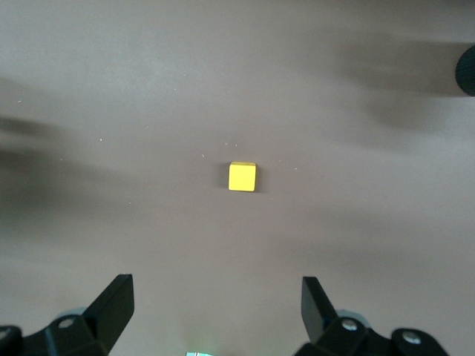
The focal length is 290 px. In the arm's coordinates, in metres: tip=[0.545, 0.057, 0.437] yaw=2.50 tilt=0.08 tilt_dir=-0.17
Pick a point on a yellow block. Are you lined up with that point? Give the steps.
Yellow block: pixel (242, 176)
Spot straight below the gripper: (246, 179)
Offset right in the image ~ -0.007 m
Offset up in the image ~ 0.006 m
Image right, in the arm's axes = (cos(yaw), sin(yaw)) = (cos(2.50), sin(2.50)) = (-0.801, 0.598)
Image up, in the arm's axes = (-sin(yaw), cos(yaw)) = (-0.598, -0.801)
Move = offset right * image right + offset up * image up = -0.007 * (-0.801, 0.598) + 0.006 * (-0.598, -0.801) = (0.002, -0.009) m
Goal = tip + move = (0.545, 0.057) + (0.002, -0.009) = (0.547, 0.048) m
Distance to move = sqrt(0.002**2 + (-0.009)**2) = 0.009 m
Lined up (within 0.02 m)? 0.009 < 0.02, so yes
